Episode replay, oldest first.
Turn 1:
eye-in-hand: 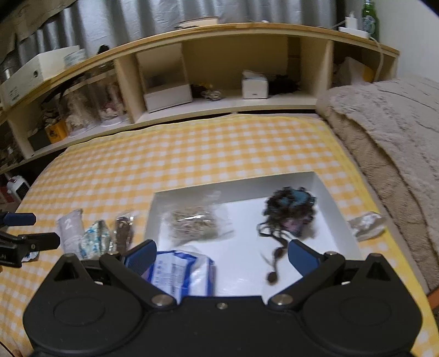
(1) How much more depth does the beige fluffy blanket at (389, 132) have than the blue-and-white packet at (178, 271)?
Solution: Depth difference is 6.6 cm.
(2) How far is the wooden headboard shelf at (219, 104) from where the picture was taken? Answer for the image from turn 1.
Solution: The wooden headboard shelf at (219, 104) sits about 69.2 cm away.
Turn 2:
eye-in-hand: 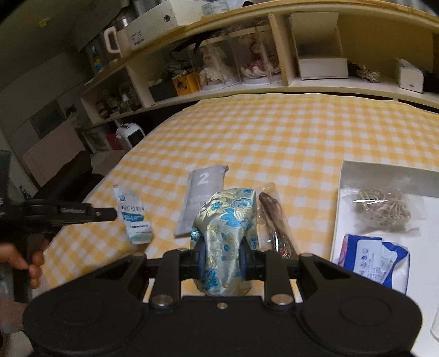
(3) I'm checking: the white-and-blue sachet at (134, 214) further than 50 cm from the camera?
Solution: No
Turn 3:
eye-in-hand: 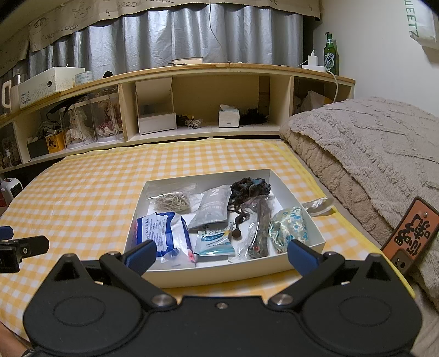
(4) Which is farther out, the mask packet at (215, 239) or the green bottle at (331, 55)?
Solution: The green bottle is further away.
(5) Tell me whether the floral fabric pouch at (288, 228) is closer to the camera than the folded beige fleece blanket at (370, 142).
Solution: Yes
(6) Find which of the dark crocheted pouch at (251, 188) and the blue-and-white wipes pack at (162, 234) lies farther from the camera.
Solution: Probably the dark crocheted pouch.
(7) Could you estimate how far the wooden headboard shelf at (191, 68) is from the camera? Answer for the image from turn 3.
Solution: I'd say 67.9 cm.
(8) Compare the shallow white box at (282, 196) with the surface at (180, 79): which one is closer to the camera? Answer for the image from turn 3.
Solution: The shallow white box at (282, 196).
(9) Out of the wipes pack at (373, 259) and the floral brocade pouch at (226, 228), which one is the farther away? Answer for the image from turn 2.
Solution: The more distant is the wipes pack.
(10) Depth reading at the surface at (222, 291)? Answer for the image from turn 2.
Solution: 10.4 cm from the camera.
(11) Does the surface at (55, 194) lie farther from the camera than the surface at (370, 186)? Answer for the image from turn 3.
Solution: Yes
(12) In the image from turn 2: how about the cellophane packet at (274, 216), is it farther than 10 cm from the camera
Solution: Yes
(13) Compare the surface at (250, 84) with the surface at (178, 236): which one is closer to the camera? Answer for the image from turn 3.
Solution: That would be the surface at (178, 236).
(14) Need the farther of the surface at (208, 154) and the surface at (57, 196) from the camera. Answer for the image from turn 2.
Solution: The surface at (57, 196), I'd say.
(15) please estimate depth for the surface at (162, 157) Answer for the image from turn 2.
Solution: Looks like 50.0 cm.
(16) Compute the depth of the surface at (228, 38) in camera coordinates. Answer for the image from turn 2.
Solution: Its depth is about 63.5 cm.
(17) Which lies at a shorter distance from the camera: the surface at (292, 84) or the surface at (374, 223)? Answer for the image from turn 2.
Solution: The surface at (374, 223), it seems.
